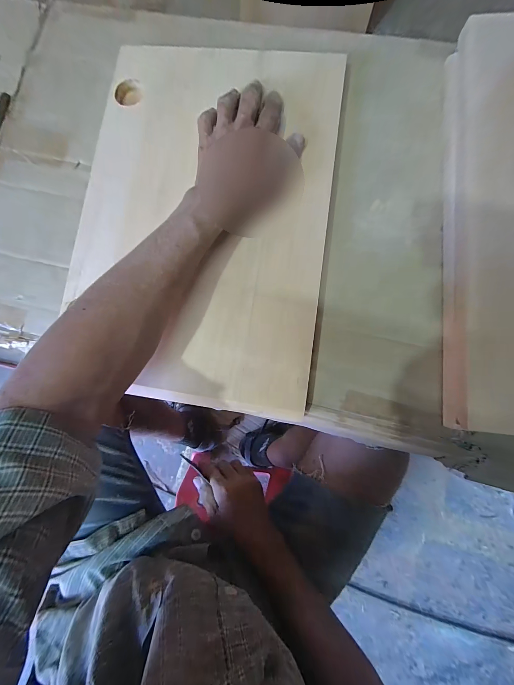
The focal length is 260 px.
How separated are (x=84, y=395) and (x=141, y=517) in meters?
0.27

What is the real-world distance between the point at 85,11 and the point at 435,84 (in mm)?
452

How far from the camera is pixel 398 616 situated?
26.06 inches

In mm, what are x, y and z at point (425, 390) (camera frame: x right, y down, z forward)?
(164, 47, 250)

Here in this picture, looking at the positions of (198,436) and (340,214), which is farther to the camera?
(198,436)

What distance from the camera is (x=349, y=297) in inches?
10.77

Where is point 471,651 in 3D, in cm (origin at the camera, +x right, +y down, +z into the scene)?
(54.0, 77.6, 64.8)

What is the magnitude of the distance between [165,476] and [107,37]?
2.876 feet

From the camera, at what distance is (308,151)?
265 mm

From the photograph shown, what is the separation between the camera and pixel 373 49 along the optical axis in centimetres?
30.7

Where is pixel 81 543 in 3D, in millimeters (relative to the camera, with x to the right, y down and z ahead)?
(-211, 242, 311)

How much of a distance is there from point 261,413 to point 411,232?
0.796 feet

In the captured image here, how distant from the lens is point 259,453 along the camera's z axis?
1.951 feet

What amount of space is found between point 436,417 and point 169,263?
0.28 metres

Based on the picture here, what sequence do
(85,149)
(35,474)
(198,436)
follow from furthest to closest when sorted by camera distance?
(198,436) → (85,149) → (35,474)

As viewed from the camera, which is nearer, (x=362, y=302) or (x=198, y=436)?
(x=362, y=302)

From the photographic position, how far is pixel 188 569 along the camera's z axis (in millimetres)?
253

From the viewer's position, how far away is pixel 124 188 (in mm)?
280

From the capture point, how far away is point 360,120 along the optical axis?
29.1 centimetres

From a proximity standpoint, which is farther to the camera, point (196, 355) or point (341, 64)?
point (341, 64)

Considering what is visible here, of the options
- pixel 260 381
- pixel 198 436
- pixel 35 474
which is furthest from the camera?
pixel 198 436

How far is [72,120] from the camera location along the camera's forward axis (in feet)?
1.05

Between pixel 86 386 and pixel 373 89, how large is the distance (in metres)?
0.43
